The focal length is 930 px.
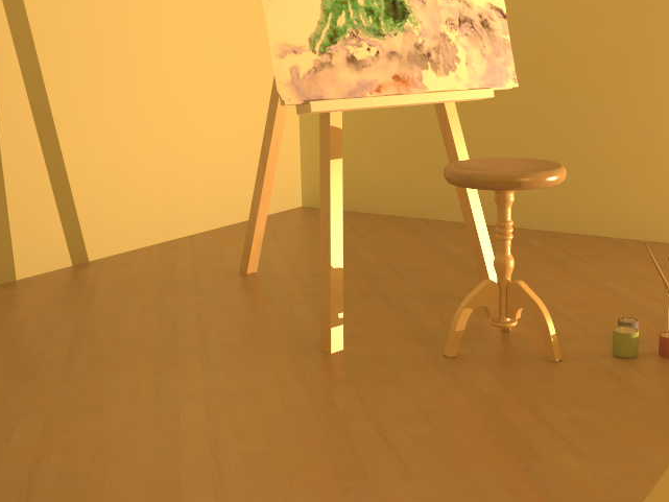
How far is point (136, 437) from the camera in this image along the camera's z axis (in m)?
2.22

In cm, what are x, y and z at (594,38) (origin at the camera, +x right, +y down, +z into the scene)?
(117, -95, 407)

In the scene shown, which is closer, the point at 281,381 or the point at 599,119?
the point at 281,381

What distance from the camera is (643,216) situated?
13.5 feet

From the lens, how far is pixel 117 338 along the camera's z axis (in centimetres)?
296

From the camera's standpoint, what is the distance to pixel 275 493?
193 cm

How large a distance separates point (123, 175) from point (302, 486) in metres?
2.48

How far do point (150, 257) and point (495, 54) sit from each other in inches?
69.8

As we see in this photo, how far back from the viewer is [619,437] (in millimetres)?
2125

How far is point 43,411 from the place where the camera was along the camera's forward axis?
94.3 inches

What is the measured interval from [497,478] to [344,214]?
10.1ft

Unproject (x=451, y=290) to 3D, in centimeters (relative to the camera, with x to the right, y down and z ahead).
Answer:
(43, 15, 340)

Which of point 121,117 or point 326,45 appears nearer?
point 326,45

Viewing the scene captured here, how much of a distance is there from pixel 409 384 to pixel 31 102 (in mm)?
2073

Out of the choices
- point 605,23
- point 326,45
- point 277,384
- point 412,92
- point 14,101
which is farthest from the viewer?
point 605,23

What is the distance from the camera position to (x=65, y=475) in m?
2.04

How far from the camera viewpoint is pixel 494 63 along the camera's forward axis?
3.17 meters

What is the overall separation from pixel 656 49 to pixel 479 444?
2471 mm

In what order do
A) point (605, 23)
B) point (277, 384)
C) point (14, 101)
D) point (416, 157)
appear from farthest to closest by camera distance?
1. point (416, 157)
2. point (605, 23)
3. point (14, 101)
4. point (277, 384)

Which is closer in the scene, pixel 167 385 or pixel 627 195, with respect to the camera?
pixel 167 385

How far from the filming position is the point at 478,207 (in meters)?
3.18

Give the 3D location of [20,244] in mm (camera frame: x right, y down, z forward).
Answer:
(-1246, -27, 3731)

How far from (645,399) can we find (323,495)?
93 cm
